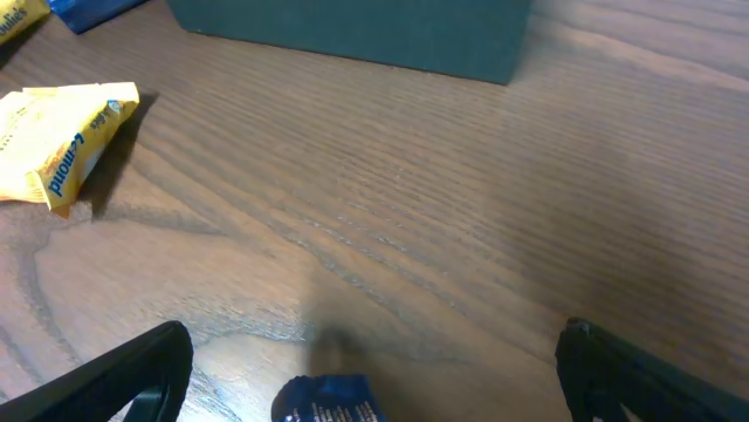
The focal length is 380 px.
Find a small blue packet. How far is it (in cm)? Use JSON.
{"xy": [329, 397], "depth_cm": 11.9}
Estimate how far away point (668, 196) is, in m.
0.165
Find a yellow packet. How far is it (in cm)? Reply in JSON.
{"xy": [61, 122], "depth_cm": 17.5}
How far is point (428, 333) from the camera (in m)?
0.145
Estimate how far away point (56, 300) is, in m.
0.160
